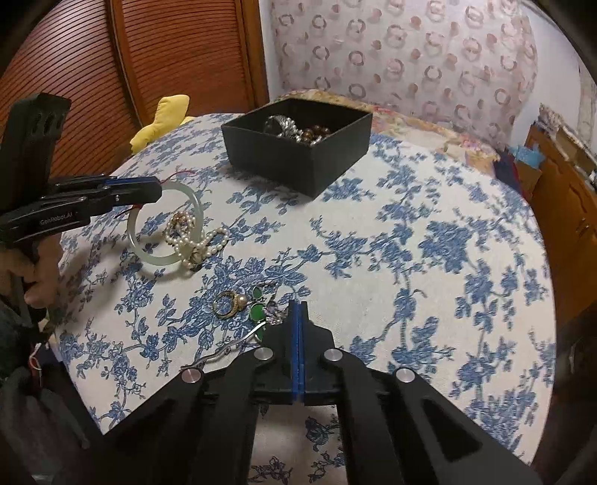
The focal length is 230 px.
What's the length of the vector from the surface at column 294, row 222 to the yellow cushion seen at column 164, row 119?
Approx. 635 millimeters
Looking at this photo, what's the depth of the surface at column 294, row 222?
Approx. 199 millimeters
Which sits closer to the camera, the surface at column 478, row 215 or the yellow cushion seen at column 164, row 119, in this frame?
The surface at column 478, row 215
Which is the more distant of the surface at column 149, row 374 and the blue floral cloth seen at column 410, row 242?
The blue floral cloth seen at column 410, row 242
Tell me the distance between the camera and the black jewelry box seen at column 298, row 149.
Approx. 182 millimeters
